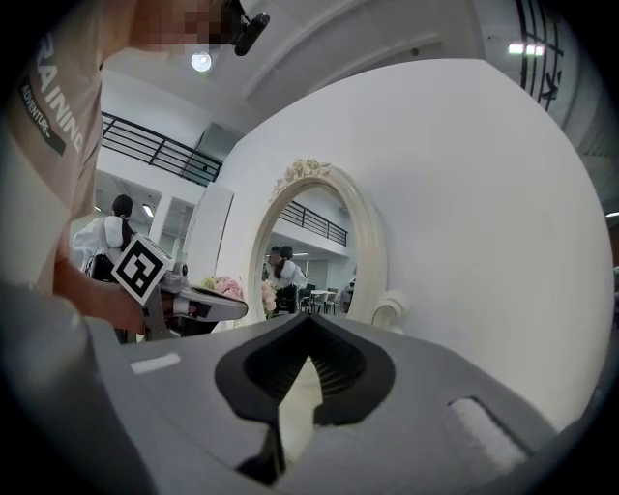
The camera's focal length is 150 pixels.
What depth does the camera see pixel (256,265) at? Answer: Depth: 58.5 cm.
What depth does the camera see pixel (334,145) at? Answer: Depth: 46.5 cm.
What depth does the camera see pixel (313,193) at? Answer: Depth: 46.4 cm.
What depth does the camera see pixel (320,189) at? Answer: Depth: 43.3 cm.
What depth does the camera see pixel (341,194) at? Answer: Depth: 32.9 cm.
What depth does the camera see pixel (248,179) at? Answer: Depth: 100.9 cm.
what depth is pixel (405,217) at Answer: 27.3 cm or so.
